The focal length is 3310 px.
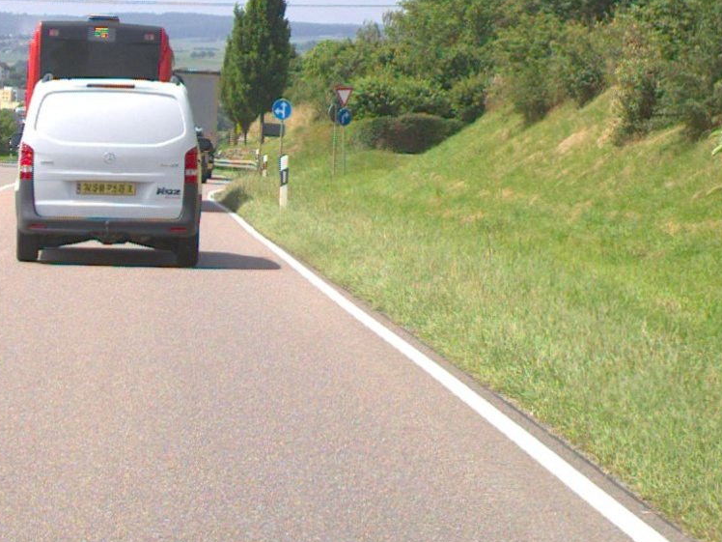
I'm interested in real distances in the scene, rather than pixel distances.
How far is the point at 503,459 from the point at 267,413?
231cm

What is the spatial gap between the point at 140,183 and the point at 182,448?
57.3ft

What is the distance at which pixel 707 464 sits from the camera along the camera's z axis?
13.2 m

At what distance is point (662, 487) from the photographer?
13223 millimetres

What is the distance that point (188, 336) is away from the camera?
2206 cm

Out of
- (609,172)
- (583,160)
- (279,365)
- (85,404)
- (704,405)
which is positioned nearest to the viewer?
(704,405)

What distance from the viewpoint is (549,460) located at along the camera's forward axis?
48.3 ft

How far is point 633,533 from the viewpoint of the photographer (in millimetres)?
12132

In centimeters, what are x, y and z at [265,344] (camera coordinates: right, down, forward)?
(-62, 48, 2178)

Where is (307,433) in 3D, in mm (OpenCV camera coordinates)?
(-256, 763, 15719)

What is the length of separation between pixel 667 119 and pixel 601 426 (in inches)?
1581

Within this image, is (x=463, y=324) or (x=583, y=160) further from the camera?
(x=583, y=160)

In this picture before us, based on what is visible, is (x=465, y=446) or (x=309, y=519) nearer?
(x=309, y=519)

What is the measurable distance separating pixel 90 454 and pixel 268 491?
1448 mm

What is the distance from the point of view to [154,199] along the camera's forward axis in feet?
106

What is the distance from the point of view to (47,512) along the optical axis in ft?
40.7

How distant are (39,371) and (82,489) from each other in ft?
19.1

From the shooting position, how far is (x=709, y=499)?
12.7 metres

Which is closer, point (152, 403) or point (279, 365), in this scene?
point (152, 403)

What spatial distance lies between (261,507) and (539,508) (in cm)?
109

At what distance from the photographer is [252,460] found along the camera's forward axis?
1442 centimetres

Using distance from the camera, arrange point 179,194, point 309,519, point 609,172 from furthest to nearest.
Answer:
point 609,172 → point 179,194 → point 309,519

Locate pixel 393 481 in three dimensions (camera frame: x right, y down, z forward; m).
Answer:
(0.13, 0.86, 13.67)
